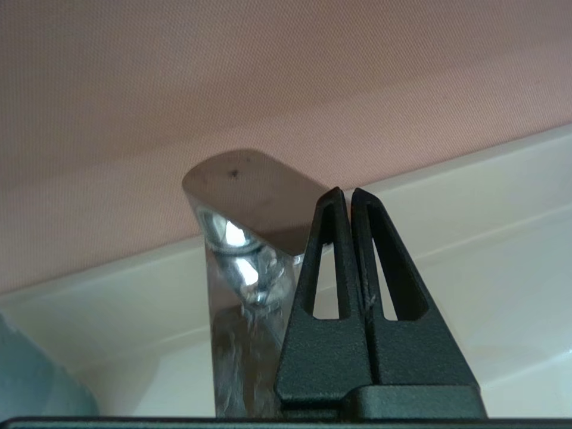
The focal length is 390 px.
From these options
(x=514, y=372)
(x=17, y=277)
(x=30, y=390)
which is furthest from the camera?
(x=17, y=277)

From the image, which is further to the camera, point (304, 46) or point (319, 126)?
point (319, 126)

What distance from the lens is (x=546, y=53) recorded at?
27.0cm

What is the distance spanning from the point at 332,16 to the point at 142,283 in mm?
228

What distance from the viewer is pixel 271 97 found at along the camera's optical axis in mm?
247

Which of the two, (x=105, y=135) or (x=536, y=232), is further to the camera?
(x=536, y=232)

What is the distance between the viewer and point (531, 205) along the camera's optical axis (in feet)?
1.050

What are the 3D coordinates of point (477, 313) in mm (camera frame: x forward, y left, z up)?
(277, -144, -74)

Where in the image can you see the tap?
[246,238]

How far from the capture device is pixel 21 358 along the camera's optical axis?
20.9cm

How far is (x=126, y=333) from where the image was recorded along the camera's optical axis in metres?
0.318

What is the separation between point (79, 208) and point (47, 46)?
102 millimetres

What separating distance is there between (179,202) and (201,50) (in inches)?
4.12

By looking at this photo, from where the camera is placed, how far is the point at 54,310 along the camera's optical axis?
0.292 m

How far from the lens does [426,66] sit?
25.6cm

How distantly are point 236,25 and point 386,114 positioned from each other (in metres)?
0.118

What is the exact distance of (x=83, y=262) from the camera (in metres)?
0.291

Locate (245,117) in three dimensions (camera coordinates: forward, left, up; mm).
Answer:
(252, 26, 63)
